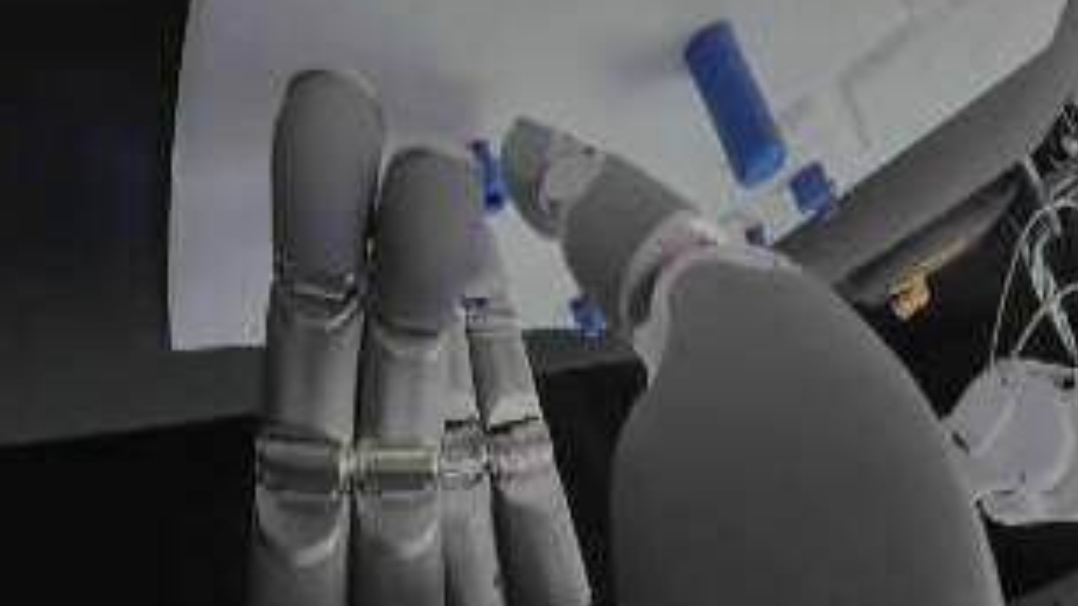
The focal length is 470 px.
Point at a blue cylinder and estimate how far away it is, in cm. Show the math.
Location: (743, 120)
Opposite edges: (704, 31), (766, 176)
Apparent span = sqrt((766 - 704)^2 + (176 - 31)^2) = 158 px
Actual span: about 3.9 cm
Distance = focal length * actual span / apparent span = 470 * 3.9 / 158 = 11.6 cm
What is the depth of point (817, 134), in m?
0.229
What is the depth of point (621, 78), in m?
0.143
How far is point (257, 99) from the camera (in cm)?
8.6
